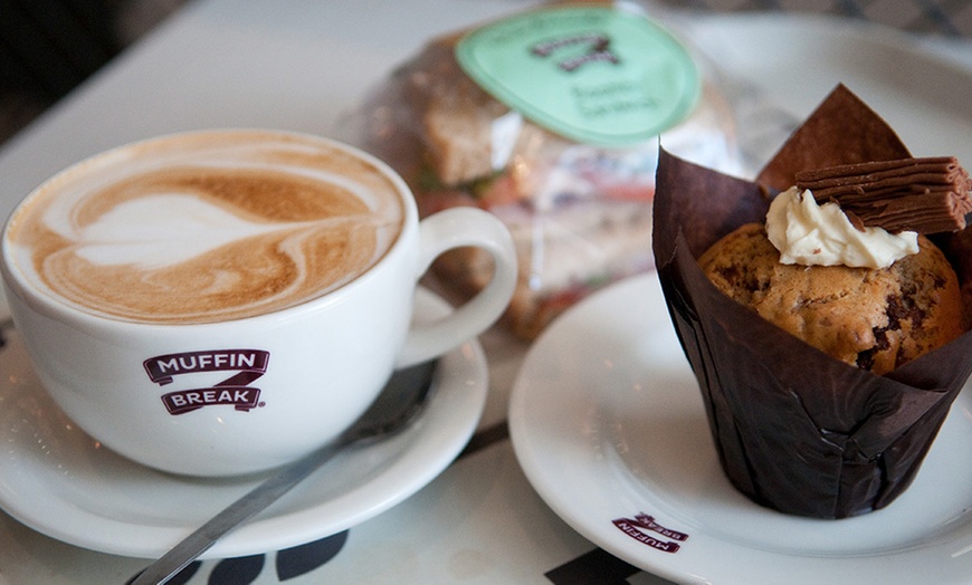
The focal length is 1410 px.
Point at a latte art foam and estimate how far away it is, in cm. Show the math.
Position in the image: (205, 226)
Edge pixels: (10, 242), (402, 209)
Span in the image = sqrt((402 - 10)**2 + (242 - 209)**2) = 393 px
True span ~ 9.9 cm
Depth = focal length * true span / span in the image = 1410 * 9.9 / 393 = 35.5 cm
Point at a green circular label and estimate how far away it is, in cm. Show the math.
Position in the image: (585, 72)
Edge pixels: (456, 49), (699, 92)
Span in the image = sqrt((699 - 456)**2 + (92 - 49)**2) = 247 px
True span ~ 8.1 cm
Depth = focal length * true span / span in the image = 1410 * 8.1 / 247 = 46.2 cm
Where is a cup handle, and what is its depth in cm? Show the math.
Position in the image: (478, 305)
Edge pixels: (438, 355), (484, 211)
Span in the image = sqrt((484 - 438)**2 + (355 - 211)**2) = 151 px
True span ~ 4.0 cm
Depth = focal length * true span / span in the image = 1410 * 4.0 / 151 = 37.4 cm
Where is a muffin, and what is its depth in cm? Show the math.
Position in the image: (844, 299)
Edge pixels: (701, 266), (962, 328)
Span in the image = sqrt((962 - 701)**2 + (328 - 266)**2) = 268 px
True span ~ 6.3 cm
Depth = focal length * true span / span in the image = 1410 * 6.3 / 268 = 33.1 cm
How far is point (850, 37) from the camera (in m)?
0.59
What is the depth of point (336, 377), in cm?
33.9
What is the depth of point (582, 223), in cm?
44.9
